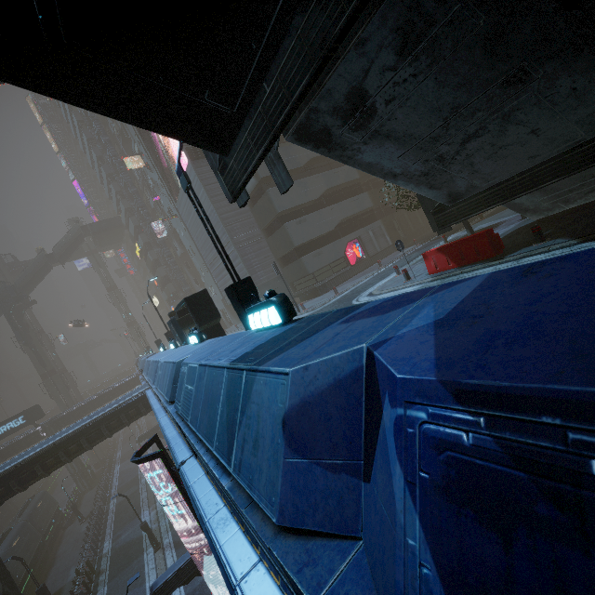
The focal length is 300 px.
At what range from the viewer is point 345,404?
1764 millimetres

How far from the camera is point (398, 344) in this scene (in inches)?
60.3

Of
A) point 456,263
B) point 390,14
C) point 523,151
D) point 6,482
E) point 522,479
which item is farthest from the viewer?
point 6,482

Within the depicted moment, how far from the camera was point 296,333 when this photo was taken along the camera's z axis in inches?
125

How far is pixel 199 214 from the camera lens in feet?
24.1

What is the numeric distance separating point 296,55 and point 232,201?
3.40m

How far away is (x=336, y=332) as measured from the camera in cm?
238

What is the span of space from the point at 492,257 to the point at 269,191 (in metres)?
17.7

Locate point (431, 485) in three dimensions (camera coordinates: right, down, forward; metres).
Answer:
(0.45, 0.63, 1.00)

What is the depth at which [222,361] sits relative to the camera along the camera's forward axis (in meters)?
3.78

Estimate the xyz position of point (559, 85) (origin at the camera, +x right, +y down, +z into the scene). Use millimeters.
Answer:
(4694, -3794, 5336)

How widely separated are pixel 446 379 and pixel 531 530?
1.37 ft

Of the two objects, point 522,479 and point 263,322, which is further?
point 263,322

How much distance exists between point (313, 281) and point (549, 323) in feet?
79.1

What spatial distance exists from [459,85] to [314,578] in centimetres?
709

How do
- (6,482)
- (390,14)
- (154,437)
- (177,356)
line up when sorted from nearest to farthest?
(390,14) < (177,356) < (154,437) < (6,482)

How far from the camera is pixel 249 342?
419 cm

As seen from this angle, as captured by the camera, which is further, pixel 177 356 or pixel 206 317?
pixel 206 317

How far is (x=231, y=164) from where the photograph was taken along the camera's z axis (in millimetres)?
5992

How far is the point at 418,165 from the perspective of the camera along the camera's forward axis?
24.8 feet

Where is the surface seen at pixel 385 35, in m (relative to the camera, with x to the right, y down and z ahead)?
(1.35, -4.01, 4.55)

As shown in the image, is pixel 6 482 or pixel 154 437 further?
pixel 6 482

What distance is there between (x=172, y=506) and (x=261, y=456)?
35.2m
